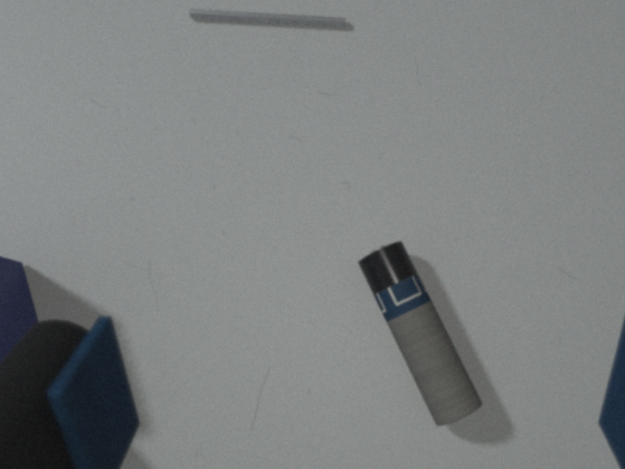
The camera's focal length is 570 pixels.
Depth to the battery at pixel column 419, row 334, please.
198 mm
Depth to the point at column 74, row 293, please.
222 mm
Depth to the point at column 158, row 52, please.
241 mm
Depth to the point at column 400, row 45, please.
239 mm
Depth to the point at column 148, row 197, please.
229 mm
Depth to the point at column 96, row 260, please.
225 mm
